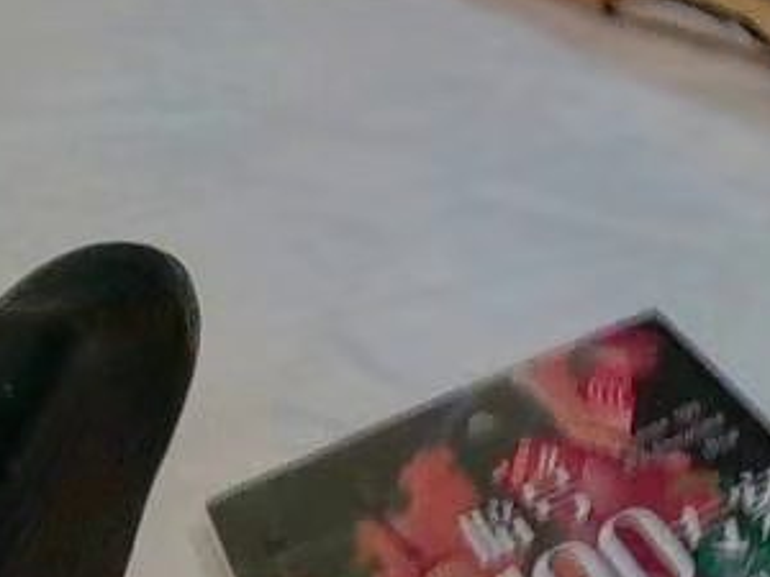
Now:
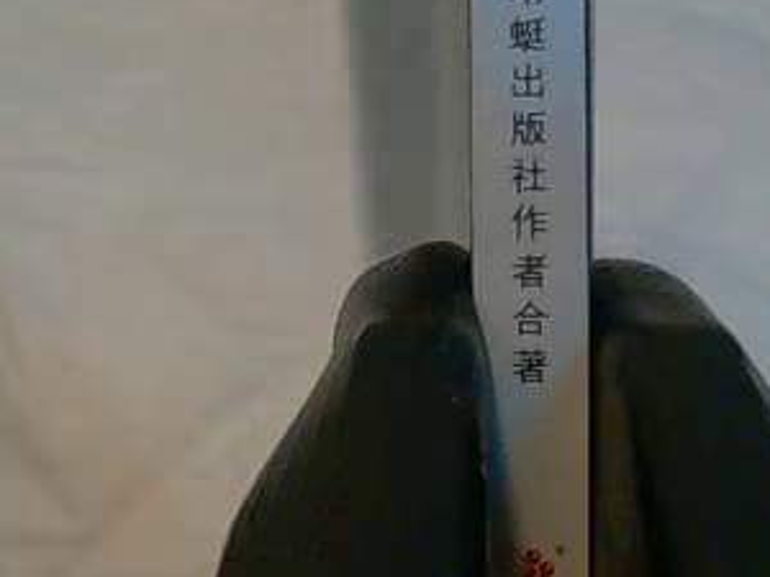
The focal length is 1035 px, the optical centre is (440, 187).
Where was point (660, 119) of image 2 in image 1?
out of view
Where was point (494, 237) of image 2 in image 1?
moved
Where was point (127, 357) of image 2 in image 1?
out of view
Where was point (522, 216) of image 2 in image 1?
moved
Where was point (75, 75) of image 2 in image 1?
out of view
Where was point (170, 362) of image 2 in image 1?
out of view
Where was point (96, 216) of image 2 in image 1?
out of view
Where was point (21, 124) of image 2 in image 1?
out of view
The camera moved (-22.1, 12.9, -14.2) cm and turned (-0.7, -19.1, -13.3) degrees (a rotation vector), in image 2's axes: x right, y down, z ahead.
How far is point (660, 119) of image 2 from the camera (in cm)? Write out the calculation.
In image 1: out of view, so can't triangulate
Depth ≈ 41.9 cm
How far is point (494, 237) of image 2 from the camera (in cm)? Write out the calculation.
In image 1: it moved, so can't triangulate
Depth ≈ 7.7 cm
